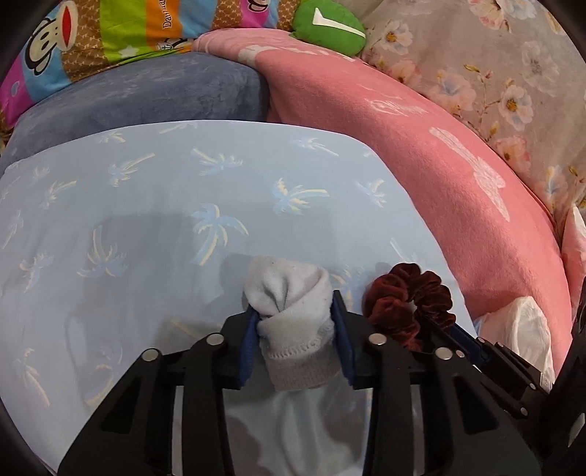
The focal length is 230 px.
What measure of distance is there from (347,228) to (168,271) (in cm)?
14.3

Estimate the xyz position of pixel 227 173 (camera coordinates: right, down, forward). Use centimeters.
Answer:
(-6.3, -5.9, 18.8)

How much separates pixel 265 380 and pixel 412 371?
0.081 meters

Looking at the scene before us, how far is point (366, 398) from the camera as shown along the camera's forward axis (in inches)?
4.44

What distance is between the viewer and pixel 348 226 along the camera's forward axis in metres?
0.191

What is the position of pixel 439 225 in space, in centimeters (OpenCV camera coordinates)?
(22.6, -2.3, 31.0)

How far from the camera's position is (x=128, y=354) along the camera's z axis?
0.089 m

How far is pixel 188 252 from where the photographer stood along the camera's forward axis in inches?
5.43

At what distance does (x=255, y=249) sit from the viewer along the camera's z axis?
0.504 ft

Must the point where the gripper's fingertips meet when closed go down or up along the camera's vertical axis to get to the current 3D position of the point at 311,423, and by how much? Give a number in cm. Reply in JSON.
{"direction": "down", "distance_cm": 7.1}

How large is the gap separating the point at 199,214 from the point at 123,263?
0.068 metres

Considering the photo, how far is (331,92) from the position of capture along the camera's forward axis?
1.145 feet

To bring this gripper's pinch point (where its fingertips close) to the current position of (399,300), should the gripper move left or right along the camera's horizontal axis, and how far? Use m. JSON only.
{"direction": "right", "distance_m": 0.068}

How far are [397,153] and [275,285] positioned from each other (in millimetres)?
312

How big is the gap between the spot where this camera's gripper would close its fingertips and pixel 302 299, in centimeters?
4.1

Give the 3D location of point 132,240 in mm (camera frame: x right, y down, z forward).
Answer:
(-117, 1, 129)

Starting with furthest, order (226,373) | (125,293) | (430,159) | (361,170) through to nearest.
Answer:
(430,159), (361,170), (125,293), (226,373)

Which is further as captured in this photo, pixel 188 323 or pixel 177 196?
pixel 177 196

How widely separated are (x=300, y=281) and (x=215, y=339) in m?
0.044

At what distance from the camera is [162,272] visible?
0.408 feet

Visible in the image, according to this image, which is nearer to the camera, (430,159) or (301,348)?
(301,348)

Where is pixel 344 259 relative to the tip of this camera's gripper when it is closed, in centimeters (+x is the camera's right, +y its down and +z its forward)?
(3.6, -2.0, 4.0)

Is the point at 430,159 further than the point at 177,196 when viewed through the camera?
Yes

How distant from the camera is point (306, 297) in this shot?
0.301ft

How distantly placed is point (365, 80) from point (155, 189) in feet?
1.733

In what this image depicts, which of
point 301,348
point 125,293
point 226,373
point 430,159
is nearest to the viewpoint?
point 226,373

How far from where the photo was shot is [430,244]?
8.50 inches
